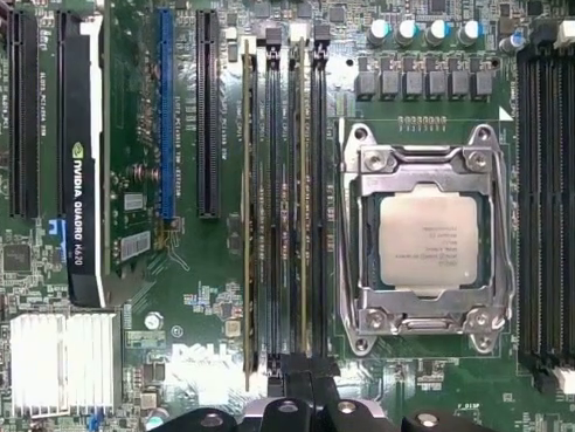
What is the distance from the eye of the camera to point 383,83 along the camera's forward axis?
0.20 m

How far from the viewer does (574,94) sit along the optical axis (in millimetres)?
206

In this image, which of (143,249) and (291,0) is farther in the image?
(291,0)

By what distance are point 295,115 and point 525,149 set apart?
10.4 cm

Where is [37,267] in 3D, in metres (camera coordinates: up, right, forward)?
(-0.023, -0.112, 0.205)

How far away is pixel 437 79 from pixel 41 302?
202 millimetres

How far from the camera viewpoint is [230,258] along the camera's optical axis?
20.8cm

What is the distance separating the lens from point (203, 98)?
20.2 centimetres

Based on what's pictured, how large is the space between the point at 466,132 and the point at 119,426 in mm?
205

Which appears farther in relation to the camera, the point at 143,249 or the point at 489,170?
the point at 489,170

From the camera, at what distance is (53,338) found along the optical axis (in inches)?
7.74

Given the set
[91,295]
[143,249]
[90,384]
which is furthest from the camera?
[90,384]

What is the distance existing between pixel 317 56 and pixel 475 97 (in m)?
0.07

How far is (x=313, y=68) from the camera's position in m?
0.20

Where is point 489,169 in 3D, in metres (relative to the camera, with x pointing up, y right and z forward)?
(0.021, 0.089, 0.204)

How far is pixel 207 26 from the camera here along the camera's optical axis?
0.20 m

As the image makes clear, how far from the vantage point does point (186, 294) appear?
0.21 metres
